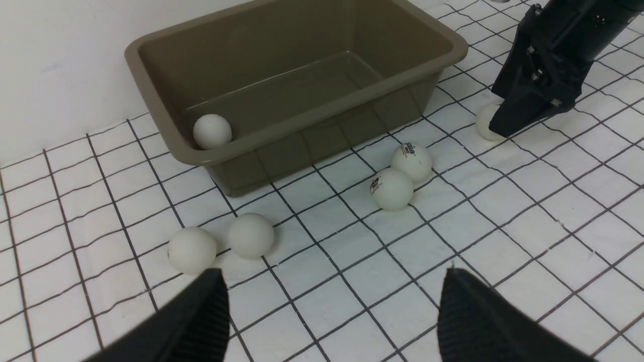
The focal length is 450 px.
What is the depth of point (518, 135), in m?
0.48
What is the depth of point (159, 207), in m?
0.45
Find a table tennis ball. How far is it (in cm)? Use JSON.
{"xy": [193, 245], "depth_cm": 37.6}
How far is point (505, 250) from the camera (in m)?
0.39
